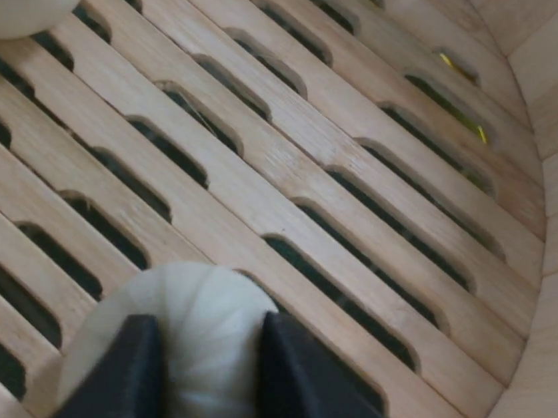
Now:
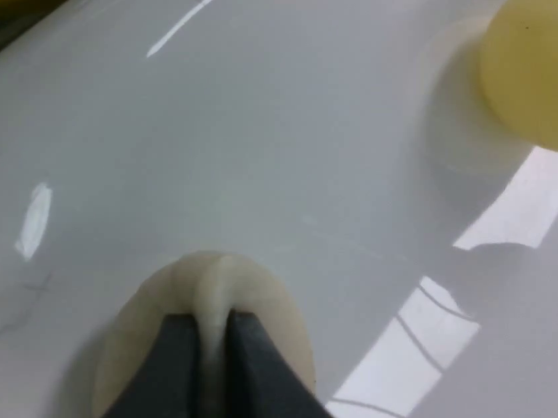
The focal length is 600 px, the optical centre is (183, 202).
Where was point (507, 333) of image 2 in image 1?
out of view
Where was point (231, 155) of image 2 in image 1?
out of view
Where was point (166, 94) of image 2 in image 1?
out of view
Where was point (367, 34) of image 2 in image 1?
out of view
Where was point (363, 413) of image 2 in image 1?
out of view
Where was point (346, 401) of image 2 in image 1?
out of view
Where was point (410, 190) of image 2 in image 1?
out of view
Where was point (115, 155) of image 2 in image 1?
out of view
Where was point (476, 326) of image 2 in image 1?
out of view
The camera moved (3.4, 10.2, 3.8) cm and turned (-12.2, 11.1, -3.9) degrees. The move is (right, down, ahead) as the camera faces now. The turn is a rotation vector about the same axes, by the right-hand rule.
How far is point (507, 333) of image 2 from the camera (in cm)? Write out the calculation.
Same point in image 1: out of view, so can't triangulate
Depth by eye ≈ 17.0 cm
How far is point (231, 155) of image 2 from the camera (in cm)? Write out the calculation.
Same point in image 1: out of view, so can't triangulate
Depth by eye ≈ 14.5 cm
